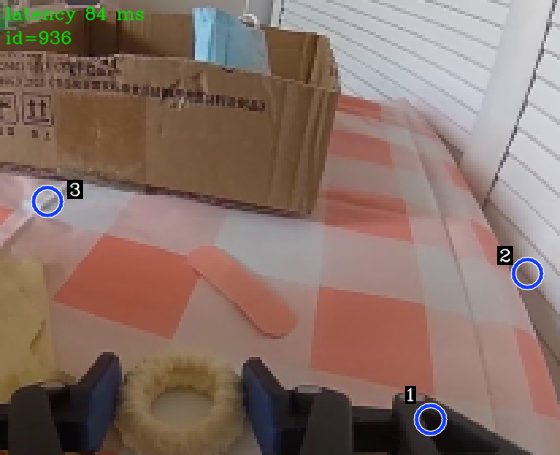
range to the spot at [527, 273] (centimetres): 37
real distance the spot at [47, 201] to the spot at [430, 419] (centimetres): 23
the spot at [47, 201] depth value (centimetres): 24
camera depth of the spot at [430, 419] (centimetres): 9
